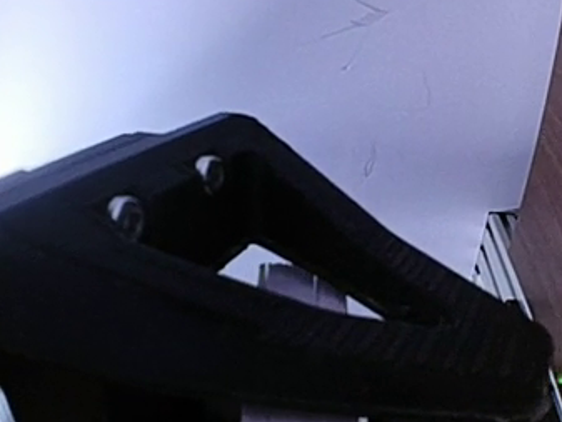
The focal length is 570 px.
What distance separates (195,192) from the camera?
0.104m

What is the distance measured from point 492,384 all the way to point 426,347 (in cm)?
1.1

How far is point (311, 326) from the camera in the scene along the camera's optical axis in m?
0.076

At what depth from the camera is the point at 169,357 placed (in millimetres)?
73

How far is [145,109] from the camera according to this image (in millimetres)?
553

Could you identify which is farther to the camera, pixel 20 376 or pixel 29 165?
pixel 29 165

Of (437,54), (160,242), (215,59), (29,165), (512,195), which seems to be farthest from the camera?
(29,165)

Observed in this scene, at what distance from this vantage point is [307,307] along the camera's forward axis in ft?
0.259

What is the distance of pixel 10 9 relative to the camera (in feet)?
1.627

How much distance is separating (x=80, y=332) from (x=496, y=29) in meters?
0.472

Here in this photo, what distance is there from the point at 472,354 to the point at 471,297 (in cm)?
1.4

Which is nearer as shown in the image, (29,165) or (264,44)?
(264,44)

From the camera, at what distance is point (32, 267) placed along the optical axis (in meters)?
0.075

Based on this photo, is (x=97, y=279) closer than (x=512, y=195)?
Yes

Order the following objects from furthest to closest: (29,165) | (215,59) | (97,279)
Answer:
(29,165) → (215,59) → (97,279)

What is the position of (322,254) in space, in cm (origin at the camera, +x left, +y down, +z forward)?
(-0.8, 0.8, 10.4)

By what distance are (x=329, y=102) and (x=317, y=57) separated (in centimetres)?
4.7

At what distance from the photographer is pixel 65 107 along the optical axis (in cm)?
55.9

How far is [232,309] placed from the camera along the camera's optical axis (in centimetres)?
7.5

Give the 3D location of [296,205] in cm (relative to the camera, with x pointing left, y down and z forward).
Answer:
(-0.3, -0.1, 10.7)

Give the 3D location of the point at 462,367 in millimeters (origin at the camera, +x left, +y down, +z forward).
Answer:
(-25, 22, 74)

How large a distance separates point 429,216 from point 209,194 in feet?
1.723
